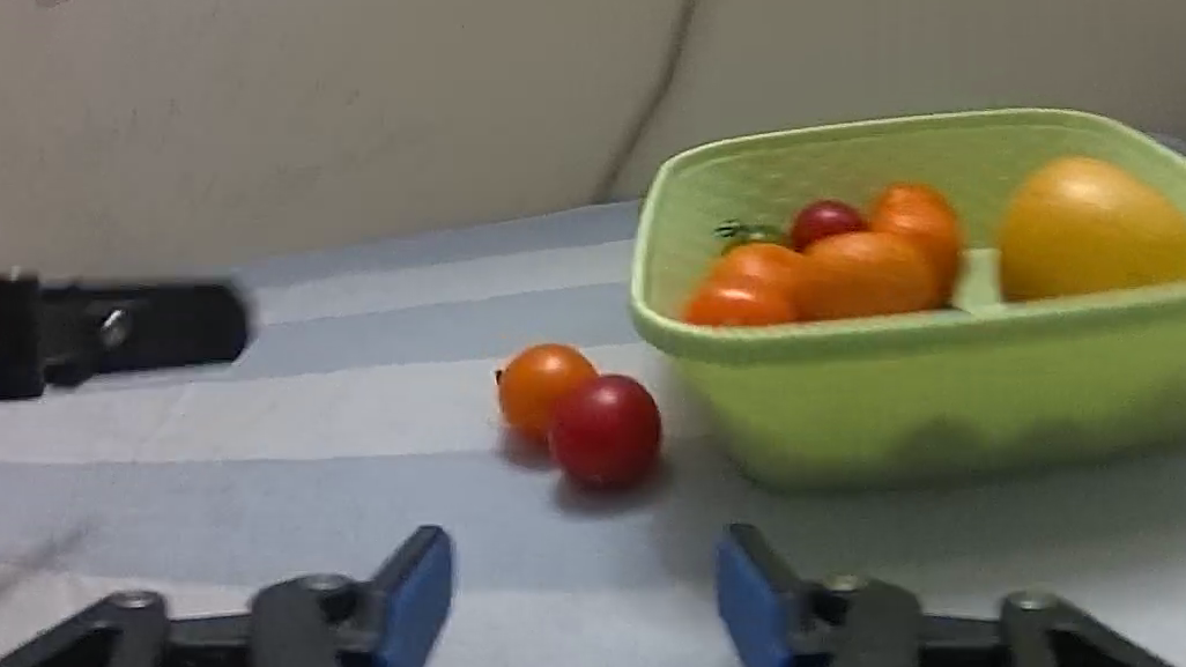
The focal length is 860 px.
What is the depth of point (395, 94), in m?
0.425
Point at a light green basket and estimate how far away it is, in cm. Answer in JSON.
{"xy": [990, 384], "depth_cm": 15.6}
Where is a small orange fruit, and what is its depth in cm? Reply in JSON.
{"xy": [726, 305], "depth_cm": 19.4}
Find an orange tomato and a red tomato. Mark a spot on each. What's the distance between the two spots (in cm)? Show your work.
Orange tomato: pixel (854, 274), depth ≈ 19.3 cm
Red tomato: pixel (603, 430), depth ≈ 20.1 cm
Offset across the image ≈ 6.9 cm
Depth offset = 20.1 - 19.3 = 0.8 cm
Distance = √(offset across the image² + depth offset²) = √(6.9² + 0.8²) = 6.9 cm
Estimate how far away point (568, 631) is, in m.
0.167
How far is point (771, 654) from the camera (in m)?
0.090
